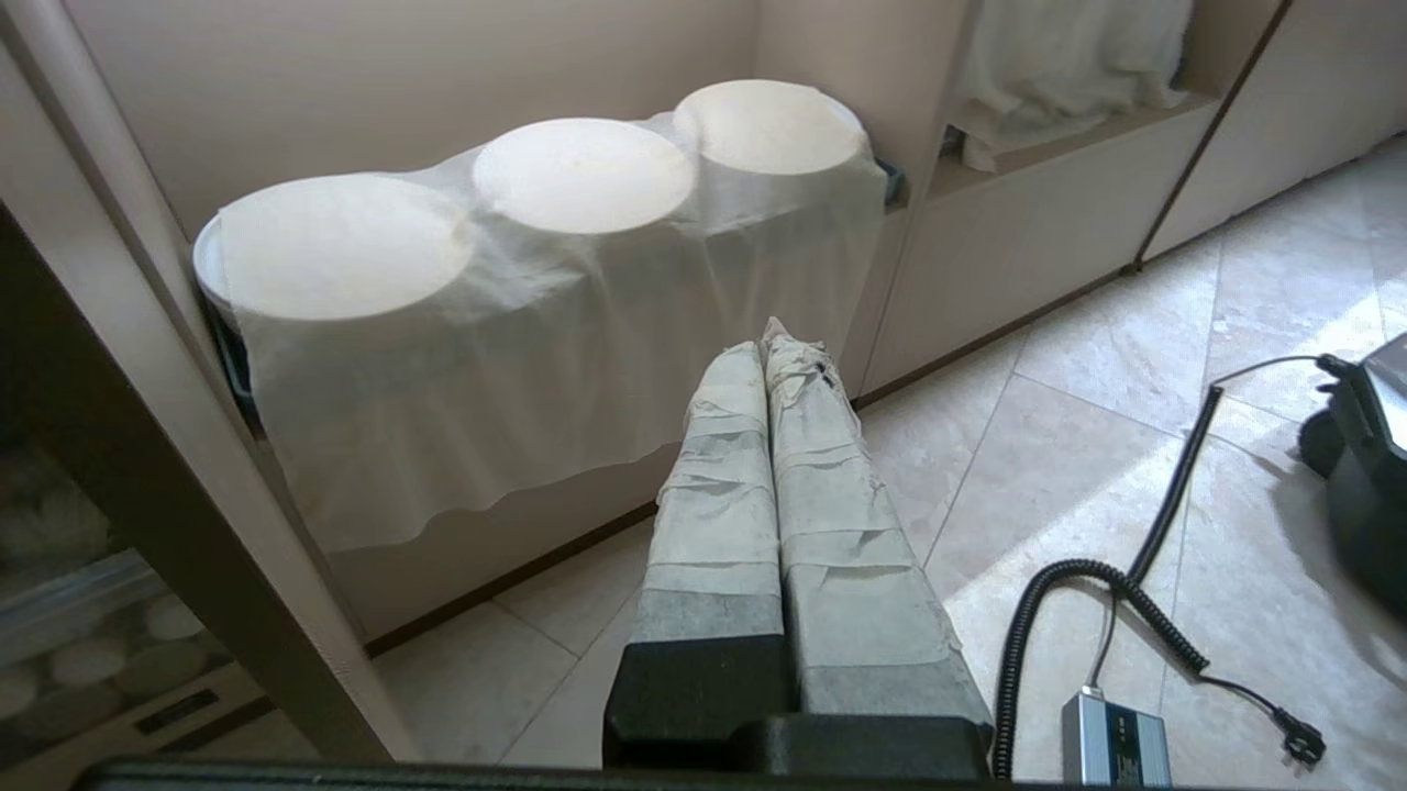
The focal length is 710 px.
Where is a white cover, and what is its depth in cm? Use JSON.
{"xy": [571, 208], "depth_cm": 75.0}
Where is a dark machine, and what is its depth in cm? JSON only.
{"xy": [1363, 463], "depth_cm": 104.5}
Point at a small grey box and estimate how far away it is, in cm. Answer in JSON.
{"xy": [1110, 747], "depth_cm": 80.9}
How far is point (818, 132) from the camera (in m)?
0.894
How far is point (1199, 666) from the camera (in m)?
0.938
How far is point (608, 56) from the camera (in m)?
0.952
